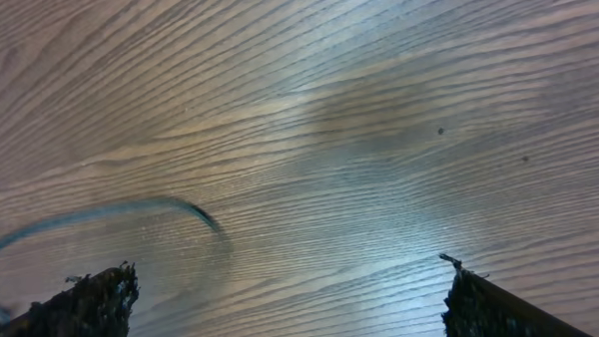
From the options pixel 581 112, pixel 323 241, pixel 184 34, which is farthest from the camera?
pixel 323 241

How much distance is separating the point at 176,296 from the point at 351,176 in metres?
0.237

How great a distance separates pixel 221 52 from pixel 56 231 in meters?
0.287

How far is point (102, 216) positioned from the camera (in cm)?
33.8

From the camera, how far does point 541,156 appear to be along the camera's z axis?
0.233 meters

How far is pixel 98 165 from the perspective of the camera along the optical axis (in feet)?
1.045

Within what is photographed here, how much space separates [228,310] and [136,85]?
24.1 centimetres

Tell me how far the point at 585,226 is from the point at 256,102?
0.877ft

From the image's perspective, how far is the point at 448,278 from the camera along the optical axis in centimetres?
27.6

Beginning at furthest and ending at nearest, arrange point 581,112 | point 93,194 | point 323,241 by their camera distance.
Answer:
point 93,194, point 323,241, point 581,112

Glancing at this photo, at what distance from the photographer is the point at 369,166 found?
26.2 cm

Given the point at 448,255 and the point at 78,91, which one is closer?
the point at 448,255

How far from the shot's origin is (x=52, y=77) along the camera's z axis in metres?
0.299

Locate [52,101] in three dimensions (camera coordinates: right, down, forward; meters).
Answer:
(-0.240, -0.065, 0.308)

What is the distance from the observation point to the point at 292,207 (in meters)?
0.288

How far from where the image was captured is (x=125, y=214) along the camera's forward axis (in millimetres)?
330

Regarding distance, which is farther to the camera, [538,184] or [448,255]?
[448,255]

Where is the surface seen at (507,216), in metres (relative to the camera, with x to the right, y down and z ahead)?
(0.161, 0.037, 0.250)

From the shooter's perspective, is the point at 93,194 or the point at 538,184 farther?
the point at 93,194

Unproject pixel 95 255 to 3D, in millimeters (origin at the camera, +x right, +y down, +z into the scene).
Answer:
(-229, 98, 357)

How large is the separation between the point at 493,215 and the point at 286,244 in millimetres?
174

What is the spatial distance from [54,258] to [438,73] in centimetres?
44.8

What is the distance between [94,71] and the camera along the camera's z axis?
288 mm
